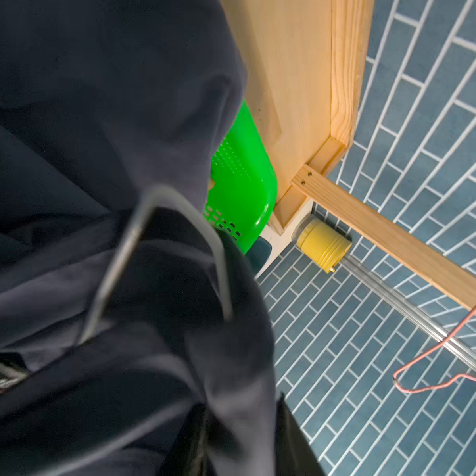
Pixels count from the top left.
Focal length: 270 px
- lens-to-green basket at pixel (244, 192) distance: 12 in
